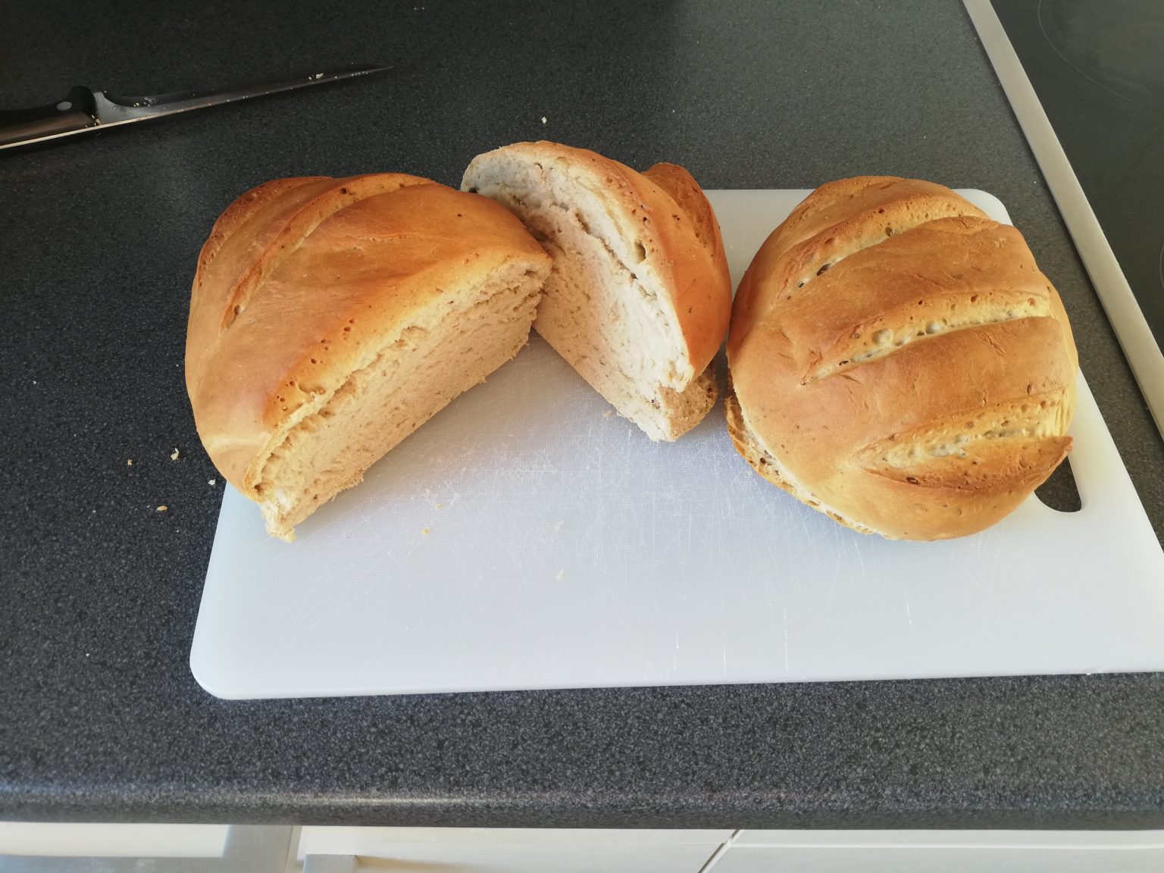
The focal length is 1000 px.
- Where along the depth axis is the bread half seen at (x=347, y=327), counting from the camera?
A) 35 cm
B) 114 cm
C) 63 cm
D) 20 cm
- A) 35 cm
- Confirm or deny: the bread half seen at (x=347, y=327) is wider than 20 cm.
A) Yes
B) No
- B) No
